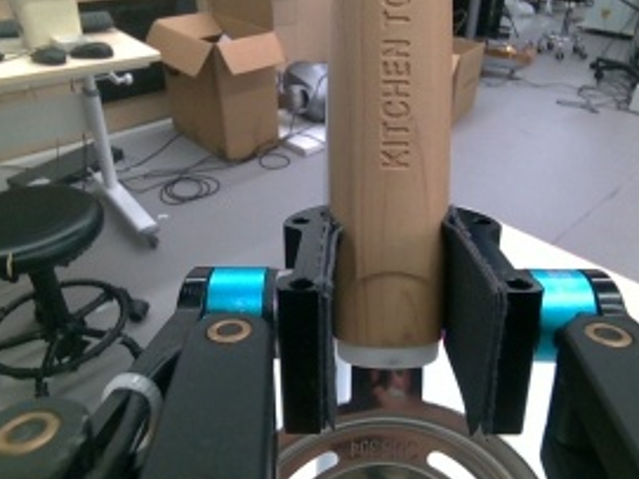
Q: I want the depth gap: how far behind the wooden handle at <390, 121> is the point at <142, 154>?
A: By about 229.5 centimeters.
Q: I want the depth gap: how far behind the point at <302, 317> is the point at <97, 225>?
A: By about 104.6 centimeters.
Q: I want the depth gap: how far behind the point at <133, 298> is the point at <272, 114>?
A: By about 89.0 centimeters.
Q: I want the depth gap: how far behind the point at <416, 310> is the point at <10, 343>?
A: By about 114.8 centimeters.
